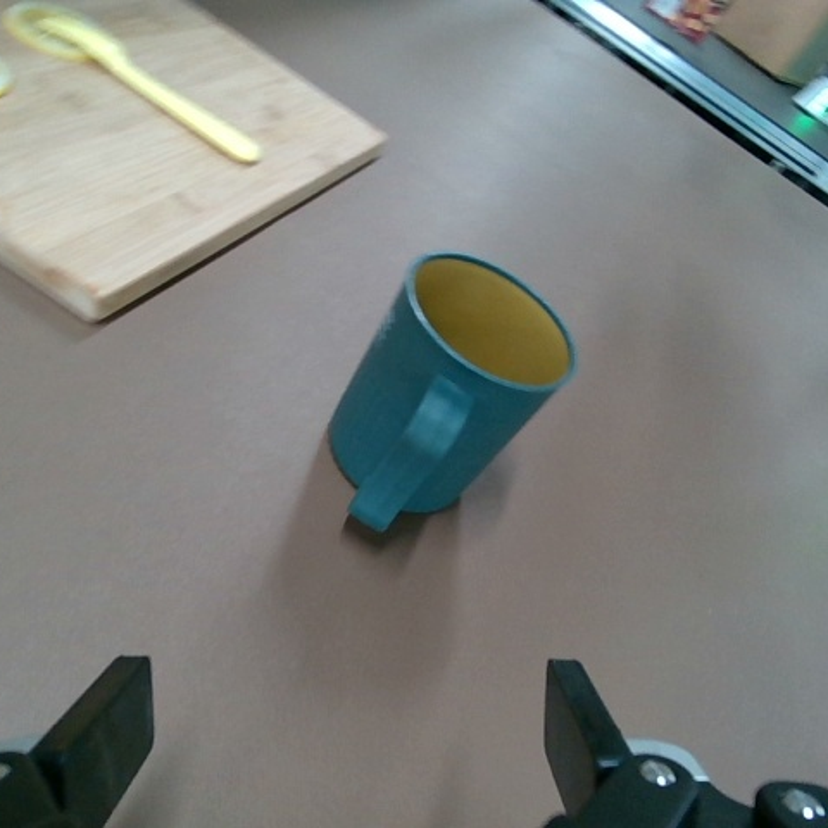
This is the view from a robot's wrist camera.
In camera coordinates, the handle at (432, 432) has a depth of 24 centimetres.
